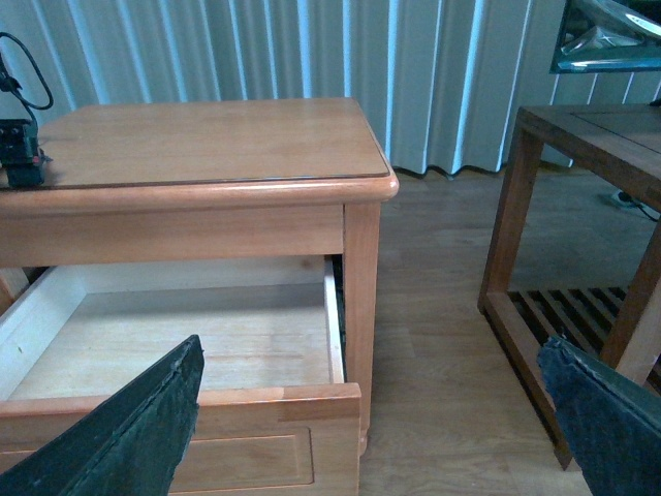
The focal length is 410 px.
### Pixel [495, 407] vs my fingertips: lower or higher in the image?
Lower

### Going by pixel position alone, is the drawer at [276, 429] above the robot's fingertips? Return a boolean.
False

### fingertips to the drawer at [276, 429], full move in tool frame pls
Left: 5.0 centimeters, down: 19.9 centimeters, forward: 12.4 centimeters

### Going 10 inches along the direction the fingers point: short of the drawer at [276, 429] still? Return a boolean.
False

